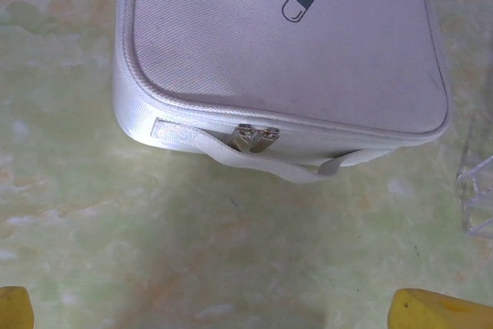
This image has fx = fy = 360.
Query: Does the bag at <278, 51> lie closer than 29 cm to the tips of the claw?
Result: Yep
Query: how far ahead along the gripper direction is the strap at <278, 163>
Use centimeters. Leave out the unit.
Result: 15.9
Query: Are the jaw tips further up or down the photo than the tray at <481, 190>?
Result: Down
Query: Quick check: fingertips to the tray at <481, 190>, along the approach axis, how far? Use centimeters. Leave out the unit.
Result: 26.4
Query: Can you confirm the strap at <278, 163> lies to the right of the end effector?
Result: Yep
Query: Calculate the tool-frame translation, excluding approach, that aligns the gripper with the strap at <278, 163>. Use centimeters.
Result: 4.8 to the right; 4.8 down
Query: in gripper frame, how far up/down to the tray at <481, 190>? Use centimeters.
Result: 13.4 down
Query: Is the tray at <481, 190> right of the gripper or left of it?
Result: right
